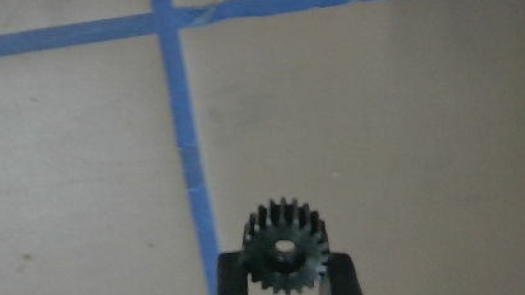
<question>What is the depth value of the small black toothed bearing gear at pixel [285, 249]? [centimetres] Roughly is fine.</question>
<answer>15cm</answer>
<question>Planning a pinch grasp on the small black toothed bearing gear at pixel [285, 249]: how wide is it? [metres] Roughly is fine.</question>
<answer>0.02m</answer>
